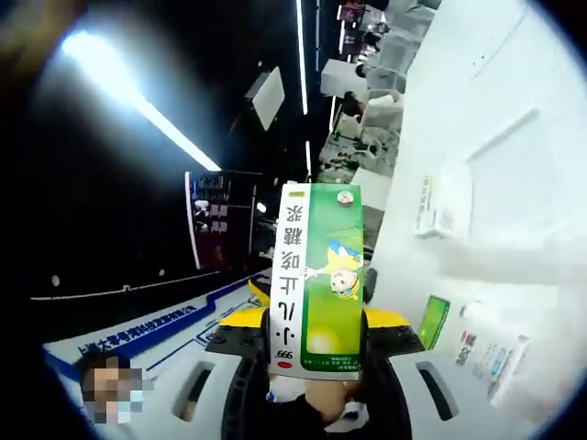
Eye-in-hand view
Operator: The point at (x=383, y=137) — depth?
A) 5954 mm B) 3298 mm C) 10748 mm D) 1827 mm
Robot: B
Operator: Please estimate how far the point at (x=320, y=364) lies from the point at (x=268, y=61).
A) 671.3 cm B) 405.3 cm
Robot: B
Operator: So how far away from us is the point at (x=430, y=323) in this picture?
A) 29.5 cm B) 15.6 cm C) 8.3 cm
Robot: B
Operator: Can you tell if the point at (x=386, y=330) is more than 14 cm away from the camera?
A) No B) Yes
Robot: A
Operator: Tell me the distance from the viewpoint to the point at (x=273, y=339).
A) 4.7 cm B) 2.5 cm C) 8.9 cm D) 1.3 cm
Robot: C
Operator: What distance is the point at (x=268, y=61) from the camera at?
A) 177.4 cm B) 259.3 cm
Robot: B
